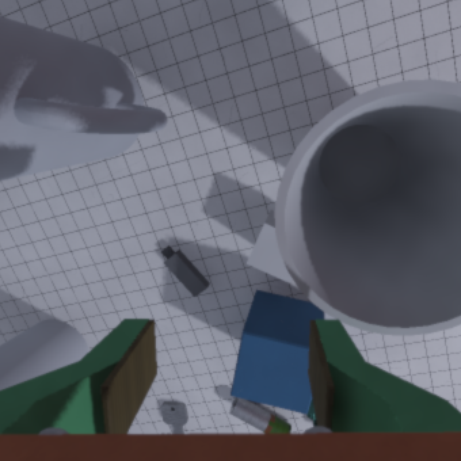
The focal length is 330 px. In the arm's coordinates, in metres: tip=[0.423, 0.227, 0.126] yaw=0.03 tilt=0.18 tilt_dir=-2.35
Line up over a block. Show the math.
Block: pixel (269, 251)
Where the gripper would land: (272, 235)
Offset right in the picture: about -0.001 m
Offset up in the picture: about -0.011 m
Picture right, in the arm's axes = (cos(yaw), sin(yaw)) = (cos(0.03), sin(0.03)) = (1.000, 0.030)
Picture up, in the arm's axes = (-sin(yaw), cos(yaw)) = (-0.030, 1.000)
Move = offset right * picture right + offset up * picture up = -0.001 * (1.000, 0.030) + (-0.011) * (-0.030, 1.000) = (-0.001, -0.011) m
Goal = tip + move = (0.423, 0.227) + (-0.001, -0.011) = (0.422, 0.216) m
Length of the move = sqrt((-0.001)^2 + (-0.011)^2) = 0.011 m
Already lined up (within 0.02 m)? 0.011 < 0.02, so yes
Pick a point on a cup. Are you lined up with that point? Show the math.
Cup: pixel (414, 208)
Where the gripper would land: (272, 235)
Offset right in the picture: about 0.074 m
Offset up in the picture: about 0.024 m
Picture right, in the arm's axes = (cos(yaw), sin(yaw)) = (cos(0.03), sin(0.03)) = (1.000, 0.030)
Picture up, in the arm's axes = (-sin(yaw), cos(yaw)) = (-0.030, 1.000)
Move = offset right * picture right + offset up * picture up = 0.074 * (1.000, 0.030) + 0.024 * (-0.030, 1.000) = (0.073, 0.026) m
Goal = tip + move = (0.423, 0.227) + (0.073, 0.026) = (0.496, 0.253) m
Length of the move = sqrt(0.073^2 + 0.026^2) = 0.077 m
Lined up (within 0.02 m)? 0.077 >= 0.02, so no
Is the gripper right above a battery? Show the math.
Battery: pixel (258, 416)
Where the gripper would land: (272, 235)
Offset right in the picture: about -0.011 m
Offset up in the picture: about -0.161 m
Picture right, in the arm's axes = (cos(yaw), sin(yaw)) = (cos(0.03), sin(0.03)) = (1.000, 0.030)
Picture up, in the arm's axes = (-sin(yaw), cos(yaw)) = (-0.030, 1.000)
Move = offset right * picture right + offset up * picture up = -0.011 * (1.000, 0.030) + (-0.161) * (-0.030, 1.000) = (-0.006, -0.161) m
Goal = tip + move = (0.423, 0.227) + (-0.006, -0.161) = (0.417, 0.066) m
Length of the move = sqrt((-0.006)^2 + (-0.161)^2) = 0.161 m
Lined up (within 0.02 m)? 0.161 >= 0.02, so no
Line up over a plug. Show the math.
Plug: pixel (185, 271)
Where the gripper would land: (272, 235)
Offset right in the picture: about -0.064 m
Offset up in the picture: about -0.040 m
Picture right, in the arm's axes = (cos(yaw), sin(yaw)) = (cos(0.03), sin(0.03)) = (1.000, 0.030)
Picture up, in the arm's axes = (-sin(yaw), cos(yaw)) = (-0.030, 1.000)
Move = offset right * picture right + offset up * picture up = -0.064 * (1.000, 0.030) + (-0.040) * (-0.030, 1.000) = (-0.063, -0.042) m
Goal = tip + move = (0.423, 0.227) + (-0.063, -0.042) = (0.360, 0.185) m
Length of the move = sqrt((-0.063)^2 + (-0.042)^2) = 0.076 m
Already lined up (within 0.02 m)? 0.076 >= 0.02, so no
